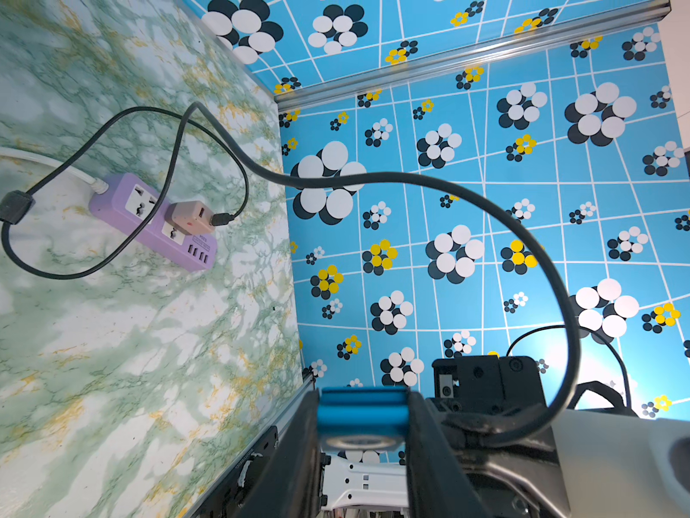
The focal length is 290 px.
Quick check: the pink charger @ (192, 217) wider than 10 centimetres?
No.
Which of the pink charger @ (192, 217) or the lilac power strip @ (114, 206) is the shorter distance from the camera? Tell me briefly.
The lilac power strip is closest.
